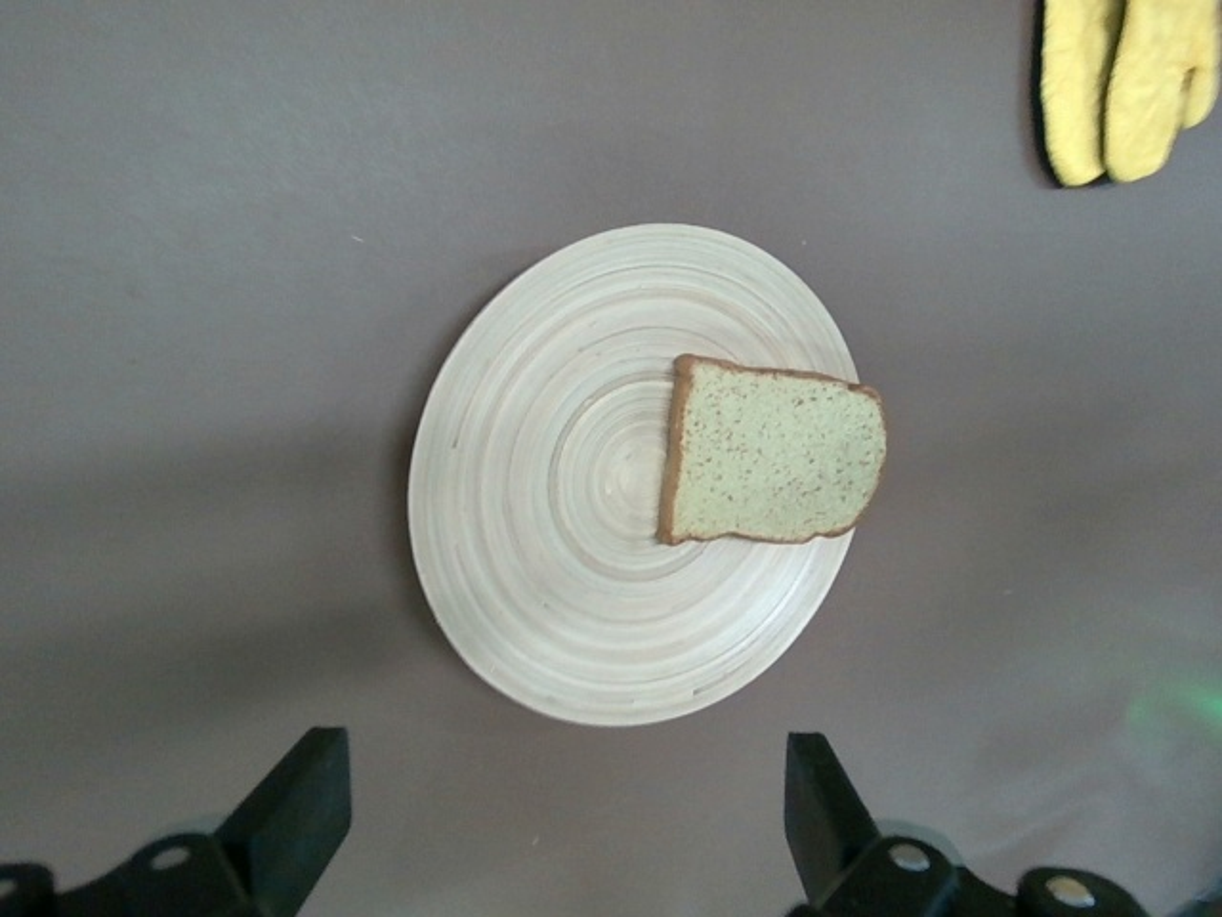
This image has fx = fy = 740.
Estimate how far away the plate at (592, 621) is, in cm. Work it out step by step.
Actual size: about 29.6 cm
Edge pixels: (621, 725), (639, 225)
Size in pixels = sqrt((639 - 621)^2 + (725 - 225)^2) = 500 px
Depth = focal length * actual size / size in pixels = 740 * 29.6 / 500 = 43.8 cm
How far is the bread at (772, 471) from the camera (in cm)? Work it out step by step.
Actual size: about 10.7 cm
Edge pixels: (766, 540), (783, 370)
Size in pixels = sqrt((783 - 766)^2 + (540 - 370)^2) = 171 px
Depth = focal length * actual size / size in pixels = 740 * 10.7 / 171 = 46.3 cm
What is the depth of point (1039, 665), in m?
0.688
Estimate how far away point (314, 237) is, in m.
0.362
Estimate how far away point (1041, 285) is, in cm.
58.8
